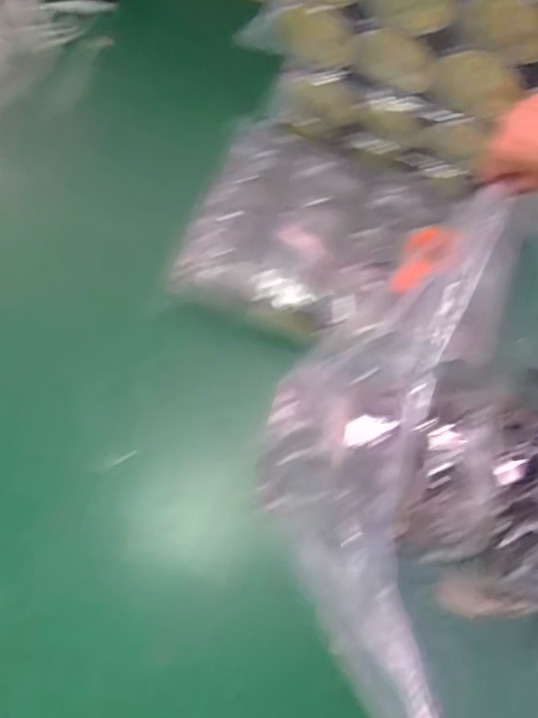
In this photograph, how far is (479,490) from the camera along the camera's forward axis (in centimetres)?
64.3

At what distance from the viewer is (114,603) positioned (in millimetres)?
1431

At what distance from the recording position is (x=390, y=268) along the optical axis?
1262 millimetres

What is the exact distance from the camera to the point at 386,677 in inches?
19.92

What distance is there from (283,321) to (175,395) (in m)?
0.411

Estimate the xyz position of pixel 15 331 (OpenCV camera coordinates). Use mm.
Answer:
(-580, -76, 1599)

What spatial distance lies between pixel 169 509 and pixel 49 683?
37.1cm

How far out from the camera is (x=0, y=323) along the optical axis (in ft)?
5.203

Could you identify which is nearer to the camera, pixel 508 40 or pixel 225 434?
pixel 508 40

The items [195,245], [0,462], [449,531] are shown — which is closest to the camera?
[449,531]

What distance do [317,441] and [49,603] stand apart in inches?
36.97

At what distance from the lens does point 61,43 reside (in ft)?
5.810

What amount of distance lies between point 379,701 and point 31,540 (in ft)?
3.634

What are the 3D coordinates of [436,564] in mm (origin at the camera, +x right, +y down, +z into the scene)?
(174, 206, 689)

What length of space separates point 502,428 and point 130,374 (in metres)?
1.085

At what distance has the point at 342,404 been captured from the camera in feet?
2.314

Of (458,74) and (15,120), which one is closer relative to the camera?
(458,74)

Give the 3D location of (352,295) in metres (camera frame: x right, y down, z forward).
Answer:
(0.166, -0.127, 1.254)

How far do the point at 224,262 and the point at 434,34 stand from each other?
596mm

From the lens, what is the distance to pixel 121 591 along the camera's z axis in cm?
144.3

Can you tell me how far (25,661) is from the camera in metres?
1.355

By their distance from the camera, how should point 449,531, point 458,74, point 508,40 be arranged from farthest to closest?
point 458,74
point 508,40
point 449,531
